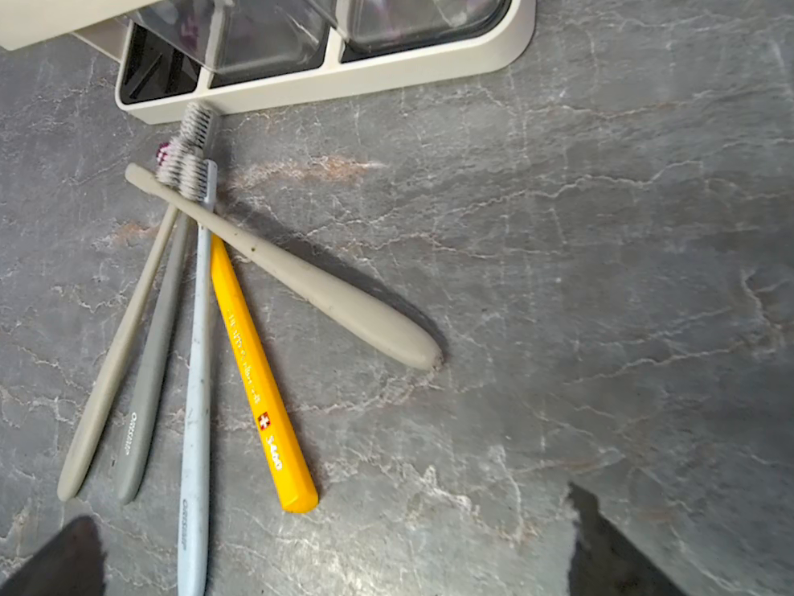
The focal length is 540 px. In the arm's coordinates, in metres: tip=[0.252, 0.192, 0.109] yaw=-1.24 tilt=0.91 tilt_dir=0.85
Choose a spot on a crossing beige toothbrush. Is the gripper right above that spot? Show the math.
Crossing beige toothbrush: pixel (363, 315)
Spot straight below the gripper: (497, 492)
Error right in the picture ≈ -0.043 m
Error up in the picture ≈ 0.056 m
Picture right, in the arm's axes = (cos(yaw), sin(yaw)) = (cos(-1.24), sin(-1.24)) = (0.325, -0.946)
Picture up, in the arm's axes = (-sin(yaw), cos(yaw)) = (0.946, 0.325)
Move = error right * picture right + error up * picture up = -0.043 * (0.325, -0.946) + 0.056 * (0.946, 0.325) = (0.039, 0.059) m
Goal = tip + move = (0.252, 0.192) + (0.039, 0.059) = (0.291, 0.251) m
Distance to move = sqrt(0.039^2 + 0.059^2) = 0.071 m
Lined up (within 0.02 m)? 0.071 >= 0.02, so no
